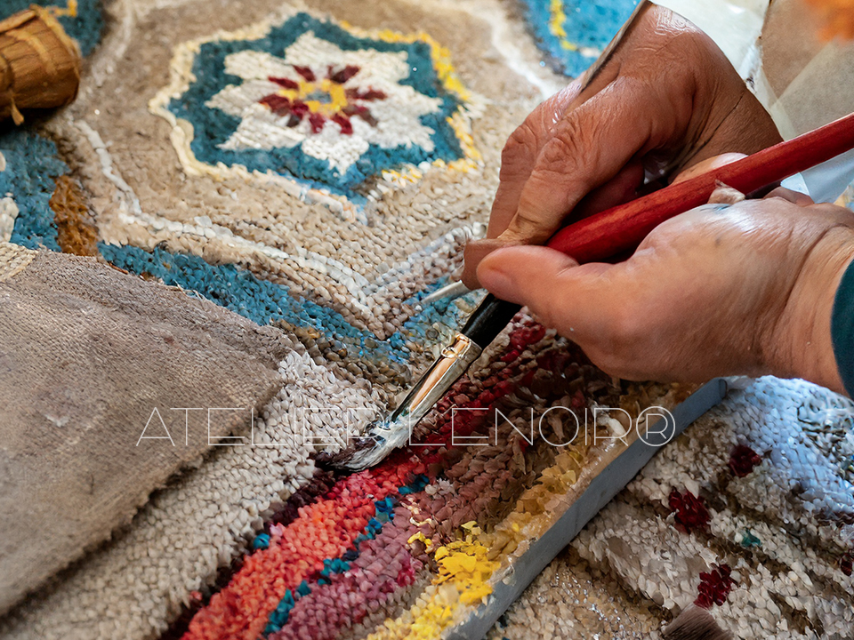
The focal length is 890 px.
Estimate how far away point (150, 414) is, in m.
0.378
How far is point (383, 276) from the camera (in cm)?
48.0
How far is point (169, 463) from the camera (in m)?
0.370
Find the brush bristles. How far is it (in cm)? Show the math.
Pixel: (368, 448)
Opposite edges: (321, 466), (408, 429)
Size in pixels = sqrt((408 - 321)^2 + (466 - 429)^2) = 95 px
Physical size: about 4.3 cm
Distance = focal length * physical size / size in pixels = 890 * 4.3 / 95 = 40.3 cm
